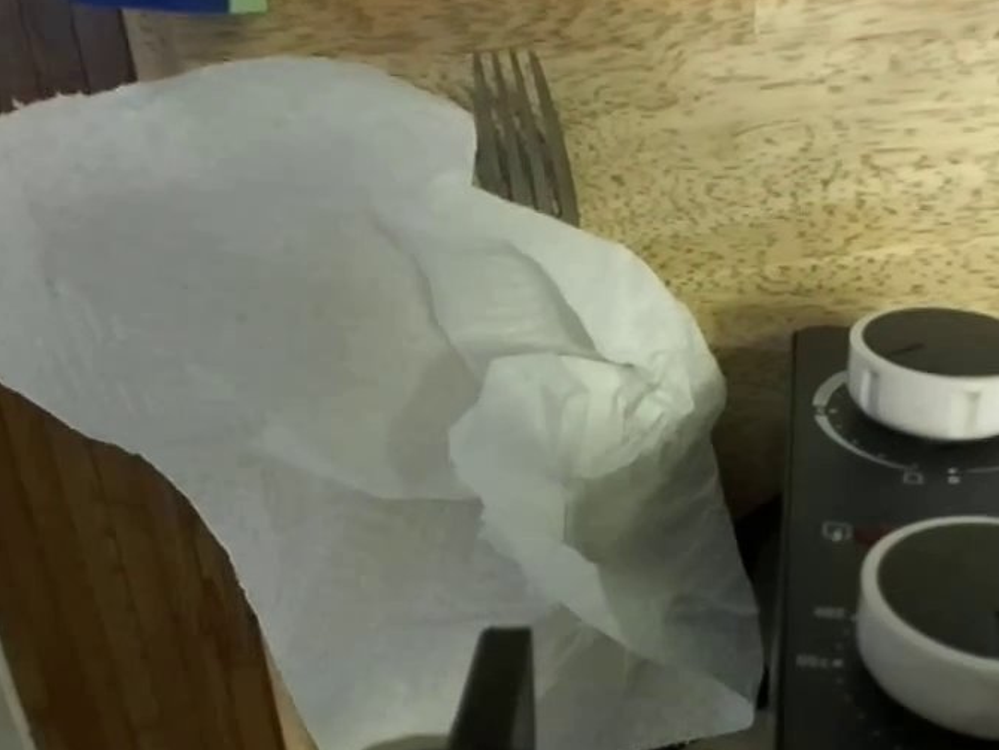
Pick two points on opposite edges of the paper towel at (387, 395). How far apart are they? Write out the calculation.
Physical size ≈ 23.2 cm
Edges: (123, 88), (683, 740)
Size in the image = √((683 - 123)² + (740 - 88)²) = 859 px
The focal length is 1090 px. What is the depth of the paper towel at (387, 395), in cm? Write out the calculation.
Distance from the camera = focal length × physical size / size in the image = 1090 × 23.2 / 859 = 29.4 cm
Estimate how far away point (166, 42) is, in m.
0.31
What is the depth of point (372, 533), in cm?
33.3
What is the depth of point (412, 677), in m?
0.34
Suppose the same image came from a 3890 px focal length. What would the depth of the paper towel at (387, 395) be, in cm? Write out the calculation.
Distance from the camera = focal length × physical size / size in the image = 3890 × 23.2 / 859 = 105.1 cm
